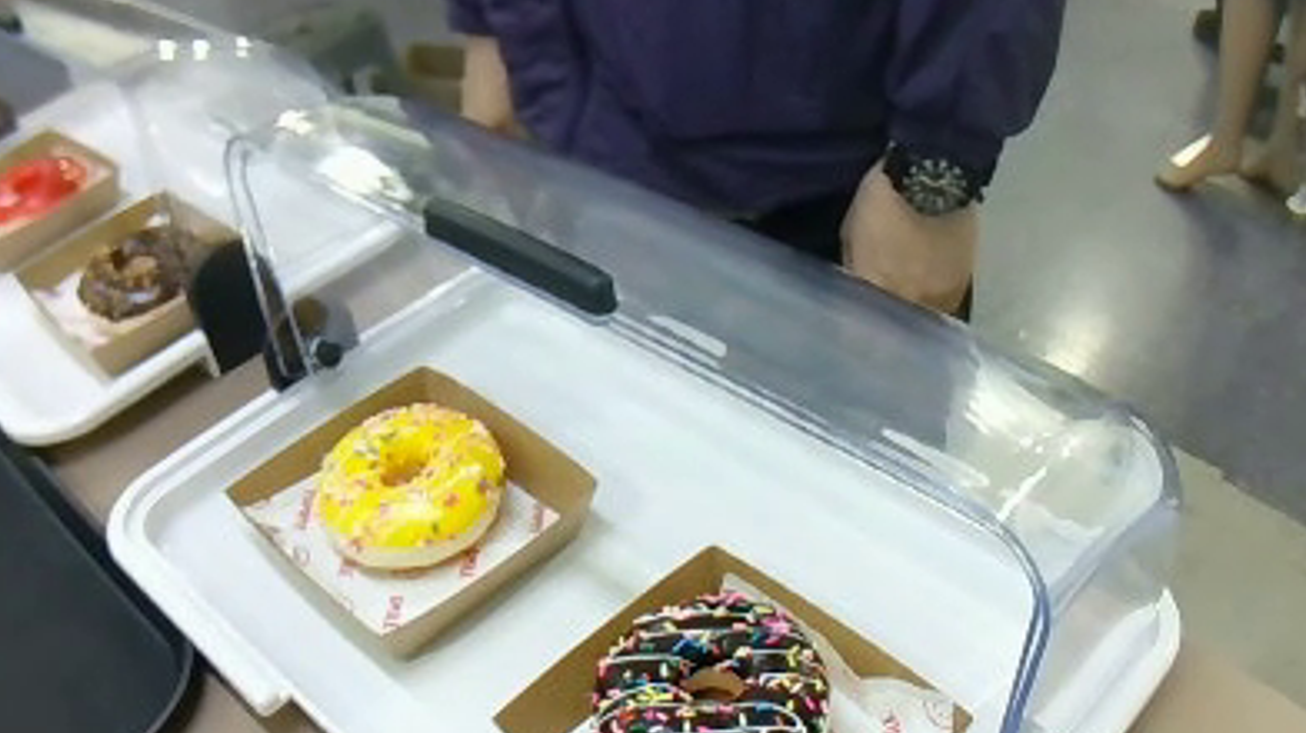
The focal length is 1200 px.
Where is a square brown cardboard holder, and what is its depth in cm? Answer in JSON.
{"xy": [544, 471], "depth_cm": 58.2}
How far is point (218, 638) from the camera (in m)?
0.527
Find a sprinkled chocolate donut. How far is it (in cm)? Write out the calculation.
Position in the image: (714, 688)
Edge pixels: (596, 732), (826, 674)
Apparent size = √((826 − 596)² + (732 − 674)²) = 237 px
Physical size ≈ 9.2 cm
Distance = focal length × physical size ÷ apparent size = 1200 × 9.2 ÷ 237 = 46.6 cm
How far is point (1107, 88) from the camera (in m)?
2.740
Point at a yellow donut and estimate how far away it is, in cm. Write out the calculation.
Position in the image: (411, 488)
Edge pixels: (318, 486), (501, 486)
Apparent size = 501 − 318 = 183 px
Physical size ≈ 9.0 cm
Distance = focal length × physical size ÷ apparent size = 1200 × 9.0 ÷ 183 = 59.0 cm
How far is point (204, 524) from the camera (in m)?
0.602
